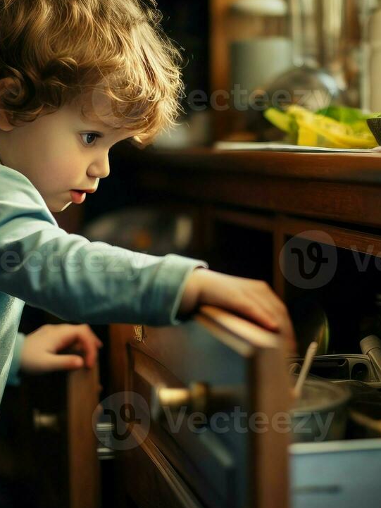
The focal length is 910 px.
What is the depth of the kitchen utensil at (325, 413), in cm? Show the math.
Endpoints: (314, 377), (314, 442)
True span ~ 5.1 cm
Apparent span = 442 - 377 = 65 px
Distance = focal length * true span / apparent span = 910 * 5.1 / 65 = 71.4 cm
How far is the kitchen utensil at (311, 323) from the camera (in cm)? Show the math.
Endpoints: (305, 297), (318, 354)
True span ~ 7.3 cm
Apparent span = sqrt((318 - 305)**2 + (354 - 297)**2) = 58 px
Distance = focal length * true span / apparent span = 910 * 7.3 / 58 = 114.5 cm
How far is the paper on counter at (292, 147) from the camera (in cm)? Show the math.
Endpoints: (214, 145), (371, 149)
True span ~ 21.2 cm
Apparent span = sqrt((371 - 214)**2 + (149 - 145)**2) = 157 px
Distance = focal length * true span / apparent span = 910 * 21.2 / 157 = 122.9 cm
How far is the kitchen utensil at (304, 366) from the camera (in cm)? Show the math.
Endpoints: (315, 341), (295, 397)
True span ~ 4.8 cm
Apparent span = sqrt((315 - 295)**2 + (397 - 341)**2) = 59 px
Distance = focal length * true span / apparent span = 910 * 4.8 / 59 = 74.0 cm
